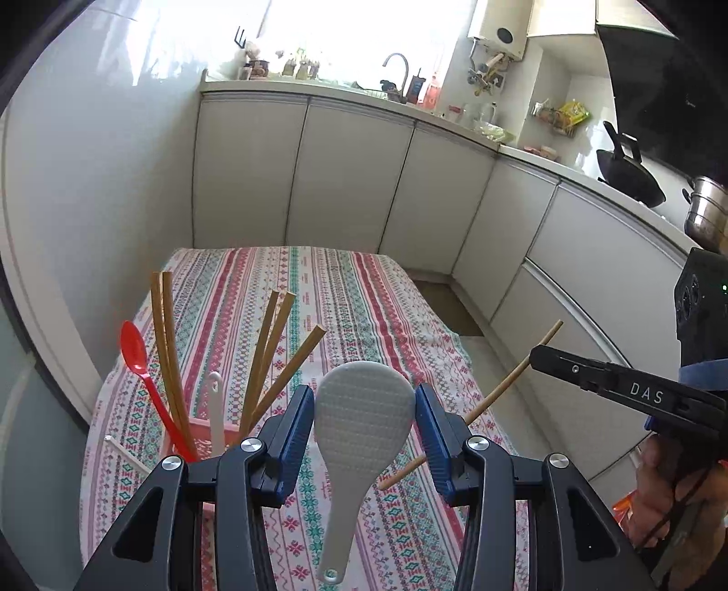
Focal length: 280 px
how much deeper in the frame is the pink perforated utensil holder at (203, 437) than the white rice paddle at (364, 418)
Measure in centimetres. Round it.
9 cm
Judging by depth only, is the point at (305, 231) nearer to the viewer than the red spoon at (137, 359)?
no
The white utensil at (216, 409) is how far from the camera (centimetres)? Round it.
19 cm
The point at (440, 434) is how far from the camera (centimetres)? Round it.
8 cm
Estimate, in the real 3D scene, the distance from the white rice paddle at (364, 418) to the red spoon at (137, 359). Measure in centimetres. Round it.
20 cm
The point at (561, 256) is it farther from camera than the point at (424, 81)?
no
